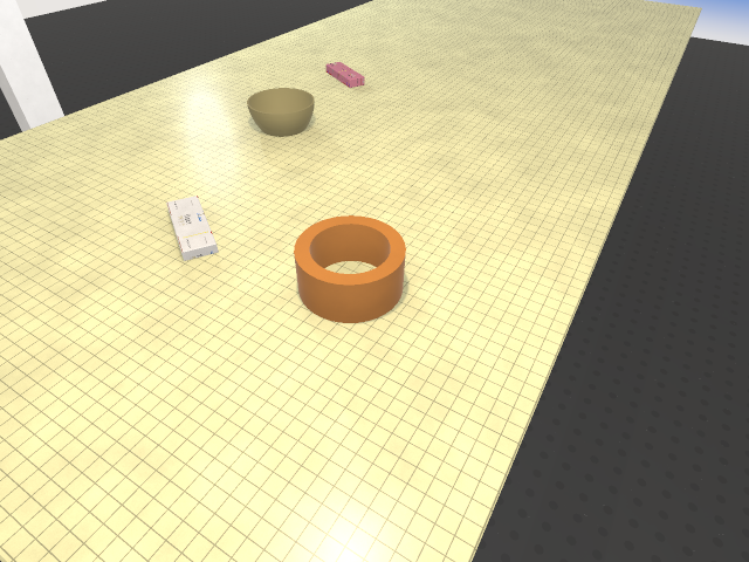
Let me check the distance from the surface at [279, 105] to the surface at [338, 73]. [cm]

18.1 centimetres

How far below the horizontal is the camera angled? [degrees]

42 degrees

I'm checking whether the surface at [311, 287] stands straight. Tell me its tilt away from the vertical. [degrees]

0 degrees

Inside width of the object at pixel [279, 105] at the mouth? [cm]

9.6 centimetres

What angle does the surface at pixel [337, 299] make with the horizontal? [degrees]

90 degrees

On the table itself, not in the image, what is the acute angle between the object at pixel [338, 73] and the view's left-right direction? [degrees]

59 degrees

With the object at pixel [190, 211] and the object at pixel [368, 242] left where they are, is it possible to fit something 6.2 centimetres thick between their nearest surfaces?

yes

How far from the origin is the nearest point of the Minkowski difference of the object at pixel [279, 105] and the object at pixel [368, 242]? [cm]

28.0 centimetres

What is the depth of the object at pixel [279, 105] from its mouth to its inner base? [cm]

3.7 centimetres

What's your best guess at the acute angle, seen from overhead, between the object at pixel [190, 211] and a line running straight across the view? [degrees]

64 degrees

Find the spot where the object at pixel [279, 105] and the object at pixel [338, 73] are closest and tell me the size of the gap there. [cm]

14.2 centimetres

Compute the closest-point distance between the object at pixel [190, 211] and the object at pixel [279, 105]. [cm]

18.4 centimetres

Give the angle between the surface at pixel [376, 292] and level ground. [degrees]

90 degrees

